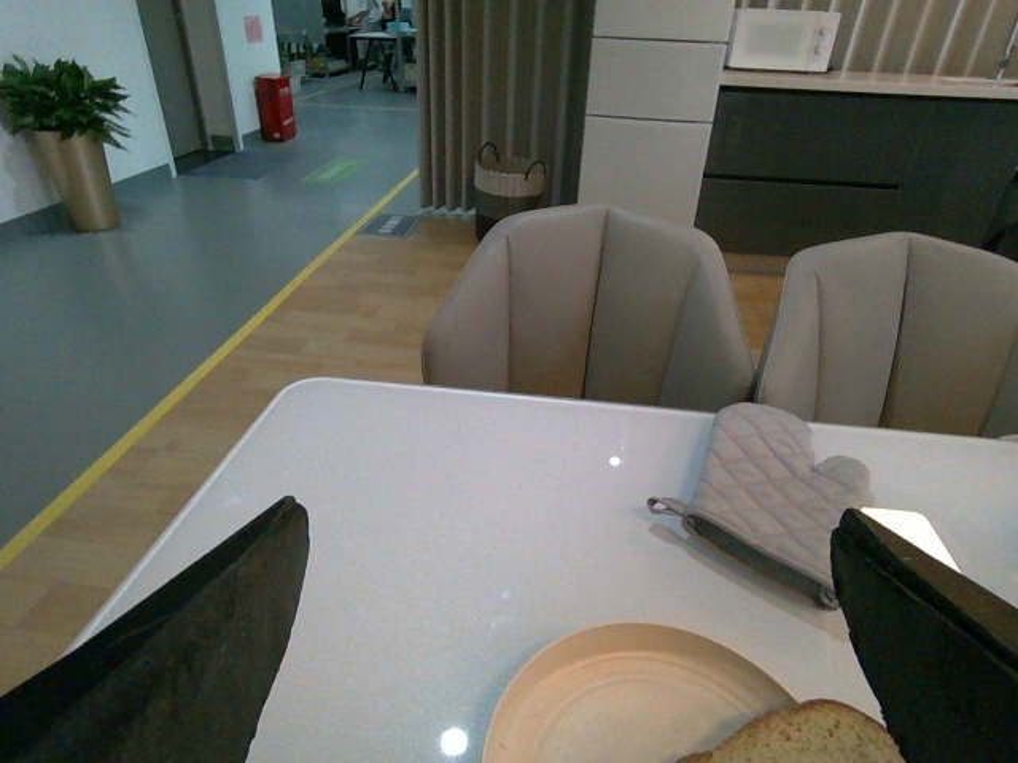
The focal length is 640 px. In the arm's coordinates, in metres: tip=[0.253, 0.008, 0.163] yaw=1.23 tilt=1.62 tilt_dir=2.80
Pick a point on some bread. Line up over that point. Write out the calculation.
Bread: at (812, 733)
Going straight down, the gripper lands: below the image
Gap right in the image ≈ 0.185 m
Gap up in the image ≈ 0.162 m
Image right, in the arm's axes = (cos(yaw), sin(yaw)) = (cos(1.23), sin(1.23)) = (0.334, 0.942)
Image up, in the arm's axes = (-sin(yaw), cos(yaw)) = (-0.942, 0.334)
Move = gap right × image right + gap up × image up = 0.185 × (0.334, 0.942) + 0.162 × (-0.942, 0.334) = (-0.091, 0.228) m
New position = tip + move = (0.253, 0.008) + (-0.091, 0.228) = (0.162, 0.236) m
Distance to move = √((-0.091)² + 0.228²) = 0.245 m
Lined up before moving (within 0.02 m)? 0.245 ≥ 0.02, so no
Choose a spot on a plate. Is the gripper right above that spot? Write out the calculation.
Plate: at (622, 700)
Going straight down, the gripper lands: below the image
Gap right in the image ≈ 0.084 m
Gap up in the image ≈ 0.218 m
Image right, in the arm's axes = (cos(yaw), sin(yaw)) = (cos(1.23), sin(1.23)) = (0.334, 0.942)
Image up, in the arm's axes = (-sin(yaw), cos(yaw)) = (-0.942, 0.334)
Move = gap right × image right + gap up × image up = 0.084 × (0.334, 0.942) + 0.218 × (-0.942, 0.334) = (-0.177, 0.152) m
New position = tip + move = (0.253, 0.008) + (-0.177, 0.152) = (0.076, 0.160) m
Distance to move = √((-0.177)² + 0.152²) = 0.233 m
Lined up (within 0.02 m)? 0.233 ≥ 0.02, so no
